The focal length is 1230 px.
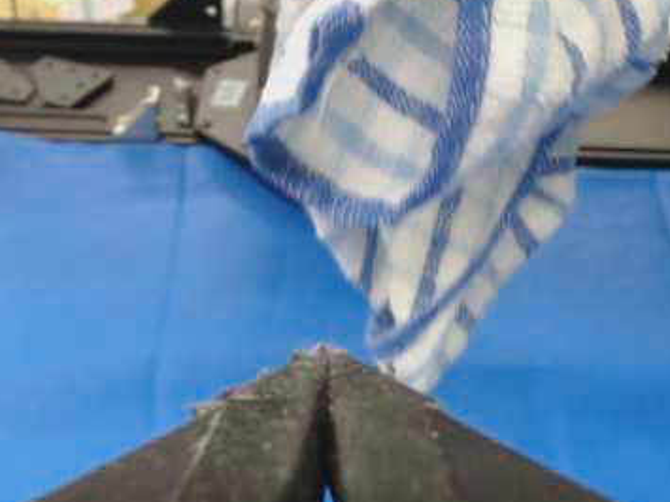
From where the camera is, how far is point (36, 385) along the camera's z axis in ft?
1.93

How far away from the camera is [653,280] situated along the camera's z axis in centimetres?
67.6

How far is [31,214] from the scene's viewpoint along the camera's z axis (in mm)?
717

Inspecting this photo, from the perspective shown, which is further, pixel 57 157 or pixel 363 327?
pixel 57 157

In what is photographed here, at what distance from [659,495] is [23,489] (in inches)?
11.01

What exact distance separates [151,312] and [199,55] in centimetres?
33.2

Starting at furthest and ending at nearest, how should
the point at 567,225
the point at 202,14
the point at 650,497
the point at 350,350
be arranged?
the point at 202,14 > the point at 567,225 > the point at 350,350 > the point at 650,497

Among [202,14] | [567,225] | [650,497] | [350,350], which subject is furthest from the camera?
[202,14]

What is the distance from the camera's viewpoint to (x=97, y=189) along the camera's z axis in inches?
29.16

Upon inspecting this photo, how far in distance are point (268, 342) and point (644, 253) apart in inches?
8.95

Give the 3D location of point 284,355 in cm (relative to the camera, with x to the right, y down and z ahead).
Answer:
(-2.6, 5.2, 61.3)

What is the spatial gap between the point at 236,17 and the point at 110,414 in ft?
1.50

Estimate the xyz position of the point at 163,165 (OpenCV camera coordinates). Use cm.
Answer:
(-10.6, -5.3, 76.6)

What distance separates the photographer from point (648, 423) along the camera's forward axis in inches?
22.68

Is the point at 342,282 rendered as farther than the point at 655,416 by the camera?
Yes

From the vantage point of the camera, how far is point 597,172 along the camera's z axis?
770 millimetres

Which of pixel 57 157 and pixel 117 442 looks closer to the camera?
pixel 117 442

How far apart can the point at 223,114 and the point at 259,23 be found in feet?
0.49

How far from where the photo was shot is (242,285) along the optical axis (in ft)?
2.17

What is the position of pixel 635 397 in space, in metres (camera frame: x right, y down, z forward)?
(0.146, 0.071, 0.592)

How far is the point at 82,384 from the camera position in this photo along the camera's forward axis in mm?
590

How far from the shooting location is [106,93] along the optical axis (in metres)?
0.87

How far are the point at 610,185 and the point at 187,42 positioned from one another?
341 mm
